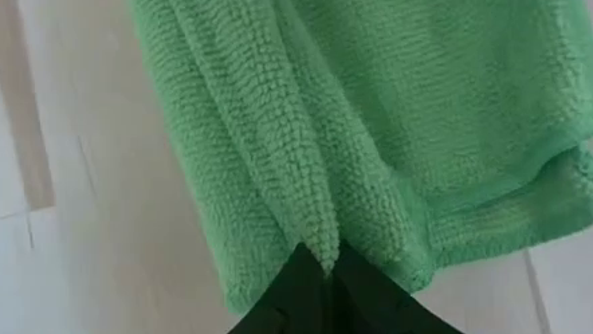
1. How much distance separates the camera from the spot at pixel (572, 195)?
4.7in
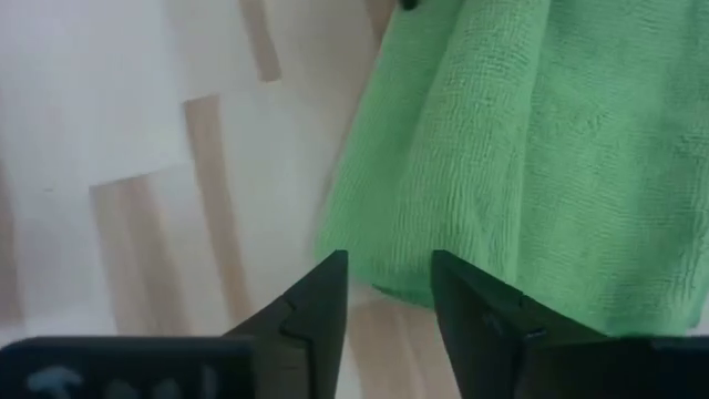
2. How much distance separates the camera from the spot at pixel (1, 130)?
5.6in
